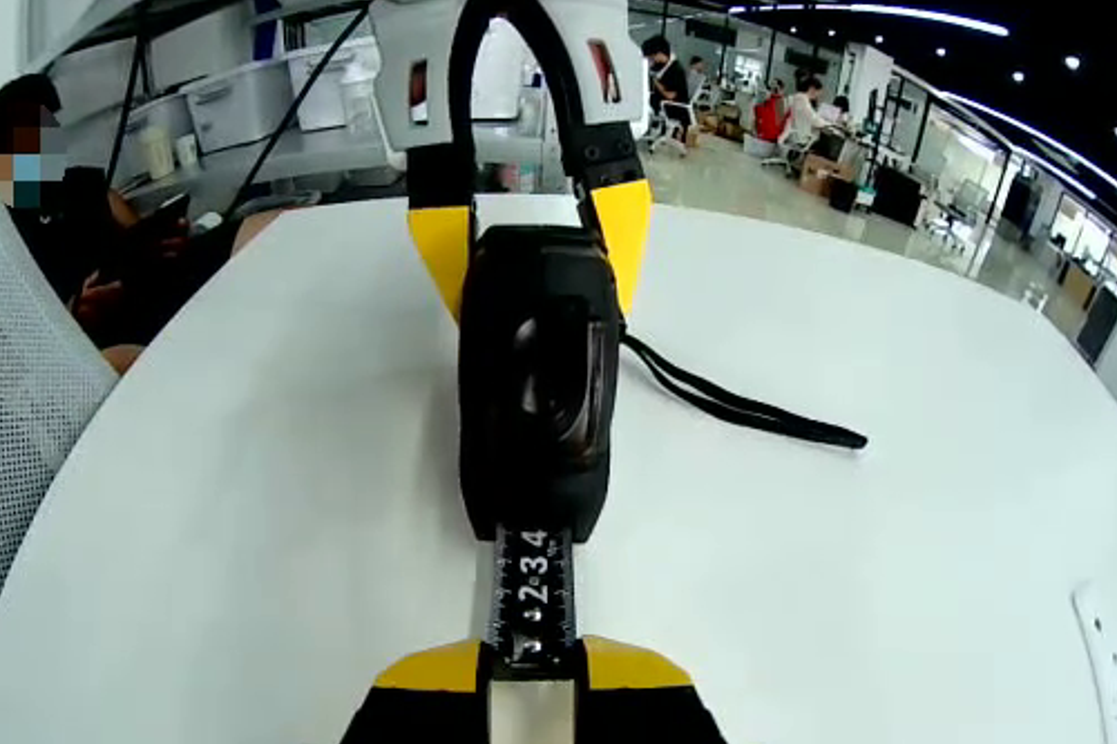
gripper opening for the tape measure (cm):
2.2
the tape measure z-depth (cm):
11.4
